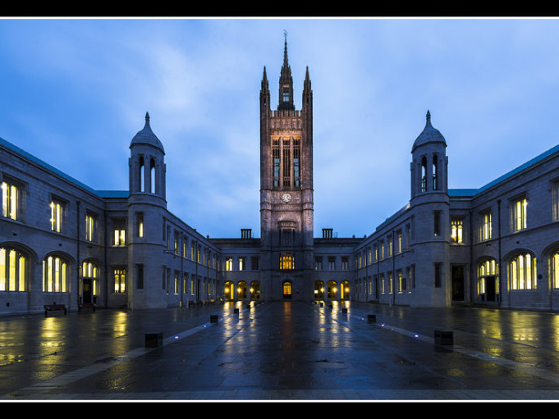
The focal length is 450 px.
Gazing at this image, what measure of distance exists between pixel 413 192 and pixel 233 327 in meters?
31.8

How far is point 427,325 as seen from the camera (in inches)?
818

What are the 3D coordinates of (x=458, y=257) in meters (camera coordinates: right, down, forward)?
(19.46, 5.18, 48.83)

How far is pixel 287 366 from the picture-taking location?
974cm

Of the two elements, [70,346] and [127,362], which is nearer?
[127,362]

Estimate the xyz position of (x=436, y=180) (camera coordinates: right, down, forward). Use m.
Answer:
(15.99, -2.93, 45.82)

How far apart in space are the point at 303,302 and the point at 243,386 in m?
65.9

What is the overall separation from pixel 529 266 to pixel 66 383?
38.1 m

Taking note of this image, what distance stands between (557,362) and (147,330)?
50.3 feet

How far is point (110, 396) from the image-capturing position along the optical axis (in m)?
7.24

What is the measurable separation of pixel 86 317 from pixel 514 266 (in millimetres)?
35237

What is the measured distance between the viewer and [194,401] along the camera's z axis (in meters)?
5.67

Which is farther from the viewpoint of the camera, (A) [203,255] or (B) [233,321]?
(A) [203,255]

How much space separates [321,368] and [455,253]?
142ft

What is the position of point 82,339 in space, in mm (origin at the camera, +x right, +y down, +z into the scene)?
(-6832, 4529, 15780)

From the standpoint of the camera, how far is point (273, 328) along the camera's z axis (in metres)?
20.3

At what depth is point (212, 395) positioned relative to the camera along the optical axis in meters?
7.16

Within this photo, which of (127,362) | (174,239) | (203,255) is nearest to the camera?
(127,362)

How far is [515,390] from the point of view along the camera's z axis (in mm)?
7382

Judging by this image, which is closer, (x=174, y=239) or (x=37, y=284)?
(x=37, y=284)

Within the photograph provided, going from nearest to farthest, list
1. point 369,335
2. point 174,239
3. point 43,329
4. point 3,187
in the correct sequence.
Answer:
1. point 369,335
2. point 43,329
3. point 3,187
4. point 174,239

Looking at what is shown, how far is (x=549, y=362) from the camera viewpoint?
10.0m

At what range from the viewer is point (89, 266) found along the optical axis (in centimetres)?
4675
